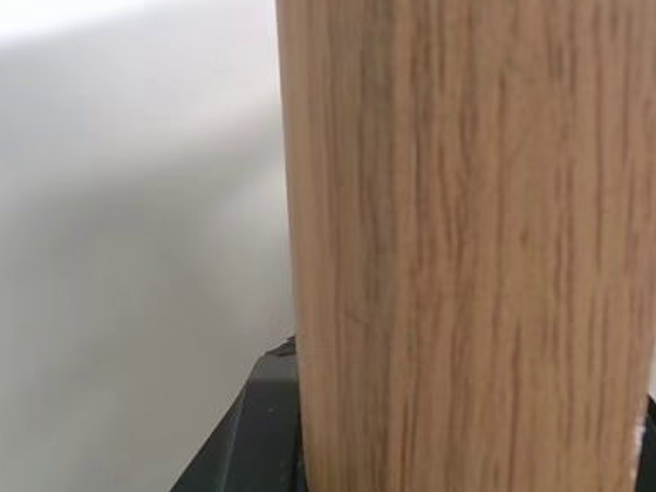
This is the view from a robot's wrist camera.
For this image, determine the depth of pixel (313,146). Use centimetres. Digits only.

5.9

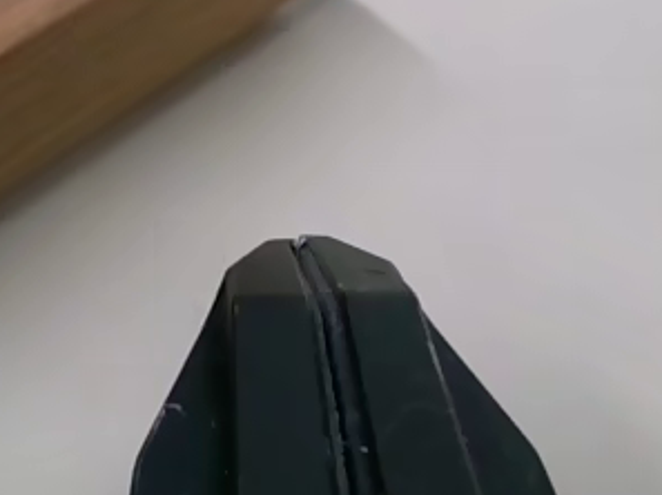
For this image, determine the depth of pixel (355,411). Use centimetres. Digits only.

6.7

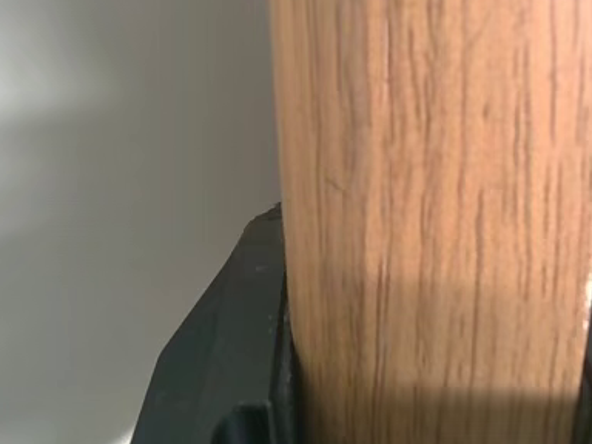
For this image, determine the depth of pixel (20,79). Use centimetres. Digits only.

9.8

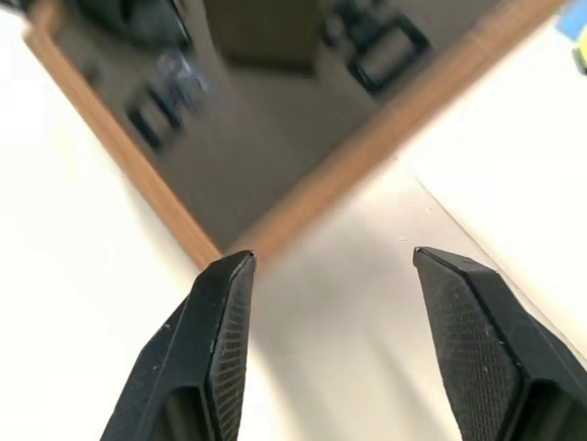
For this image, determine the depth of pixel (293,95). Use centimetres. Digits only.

13.8

